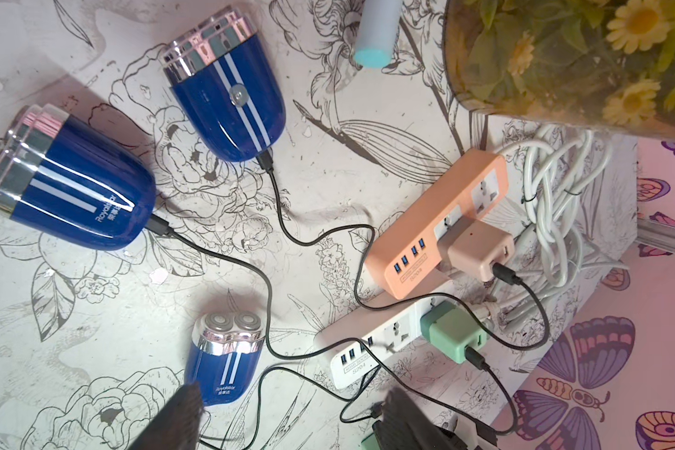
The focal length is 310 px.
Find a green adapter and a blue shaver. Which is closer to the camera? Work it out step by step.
Green adapter: pixel (453, 333), depth ≈ 29.8 cm
Blue shaver: pixel (218, 68), depth ≈ 16.0 cm
Compare the depths: 16.0 < 29.8
Answer: blue shaver
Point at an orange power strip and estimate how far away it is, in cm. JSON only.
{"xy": [469, 189], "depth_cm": 28.8}
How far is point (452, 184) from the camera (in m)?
0.296
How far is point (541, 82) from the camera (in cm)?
20.8
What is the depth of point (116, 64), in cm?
16.9
